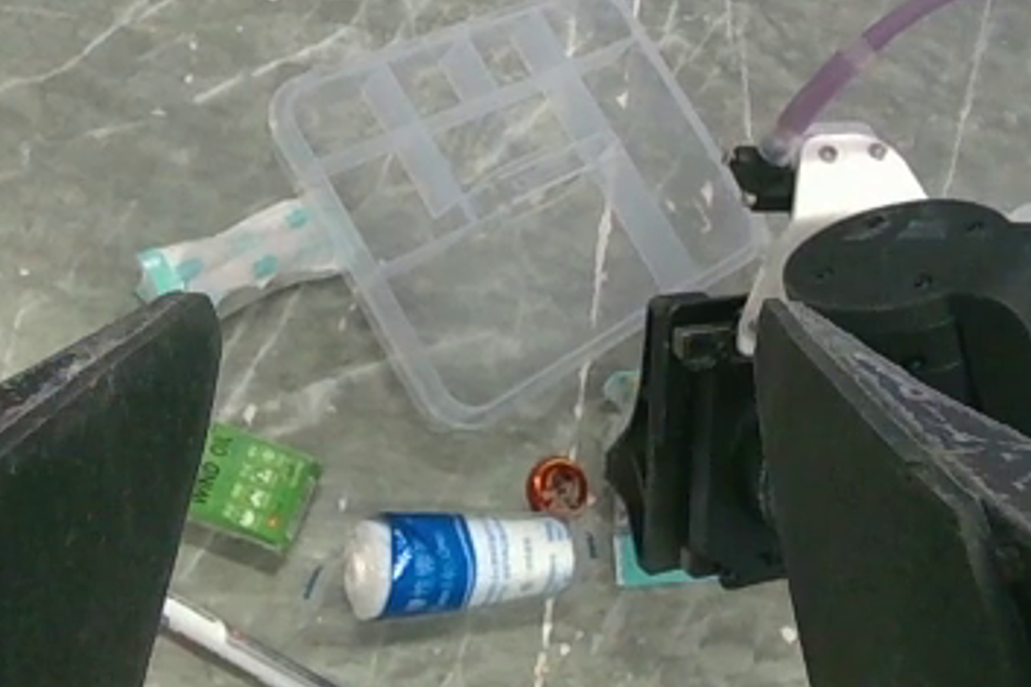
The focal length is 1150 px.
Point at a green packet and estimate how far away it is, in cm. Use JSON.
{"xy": [255, 483], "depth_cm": 39.6}
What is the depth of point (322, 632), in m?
0.408
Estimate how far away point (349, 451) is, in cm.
43.9
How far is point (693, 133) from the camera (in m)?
0.586
